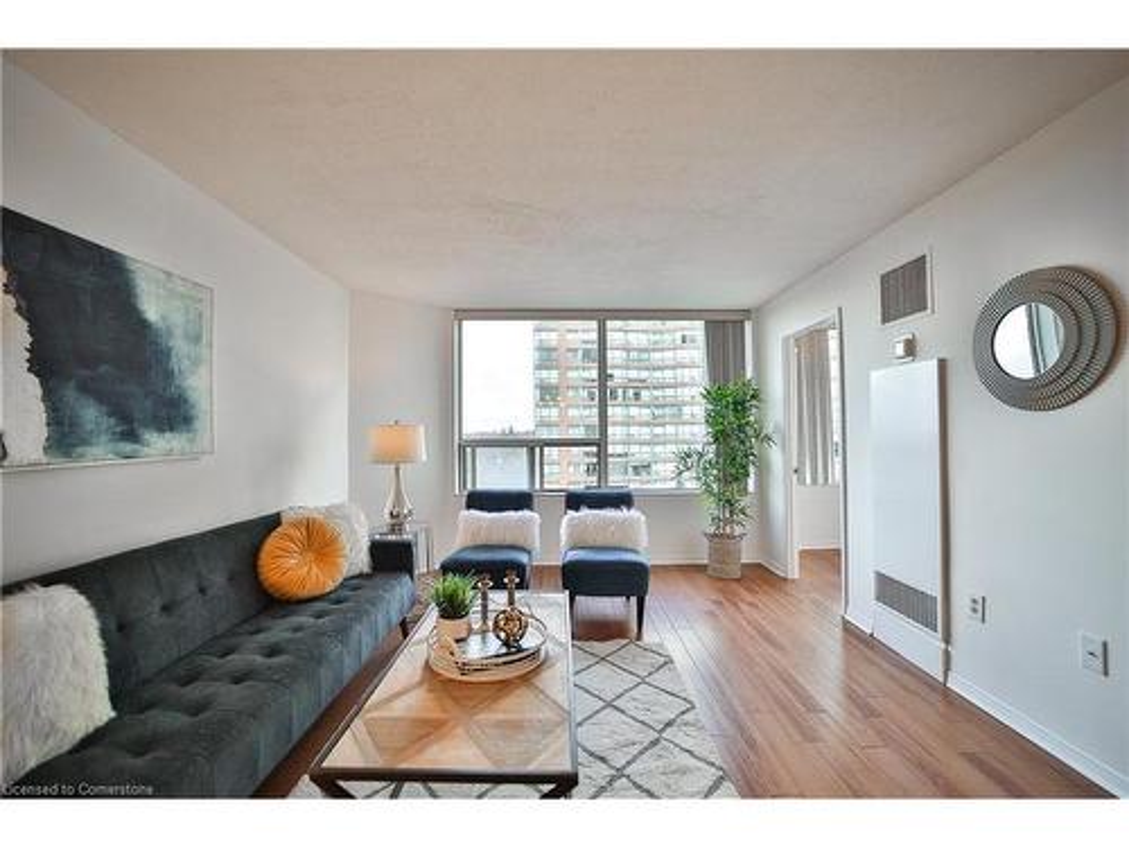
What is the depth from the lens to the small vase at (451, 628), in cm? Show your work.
Edges: (435, 628), (472, 628)
Real size across the view ≈ 14.1 cm
Apparent size = 472 - 435 = 37 px
Focal length ≈ 500 px
Distance = focal length × real size / apparent size = 500 × 14.1 / 37 = 190.5 cm
